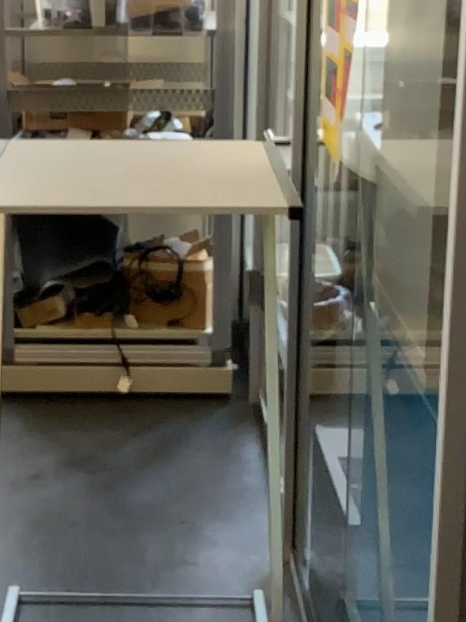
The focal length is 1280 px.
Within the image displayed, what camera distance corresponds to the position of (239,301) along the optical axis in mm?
4209

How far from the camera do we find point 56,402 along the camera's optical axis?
13.7 feet

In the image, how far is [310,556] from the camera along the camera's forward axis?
10.4 ft

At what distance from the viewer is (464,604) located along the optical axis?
166cm

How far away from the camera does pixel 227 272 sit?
13.7ft

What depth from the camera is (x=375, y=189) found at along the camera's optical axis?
83.8 inches

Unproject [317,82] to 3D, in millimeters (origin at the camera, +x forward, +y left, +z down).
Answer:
(2639, -174, -473)

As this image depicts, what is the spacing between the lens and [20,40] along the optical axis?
4.06 meters

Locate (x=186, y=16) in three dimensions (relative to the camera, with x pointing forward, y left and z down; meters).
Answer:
(3.89, 0.14, -0.91)

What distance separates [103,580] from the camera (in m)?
3.12

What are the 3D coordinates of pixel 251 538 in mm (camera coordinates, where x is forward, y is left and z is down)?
(3334, -44, 577)

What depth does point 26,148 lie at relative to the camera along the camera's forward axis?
8.06 feet
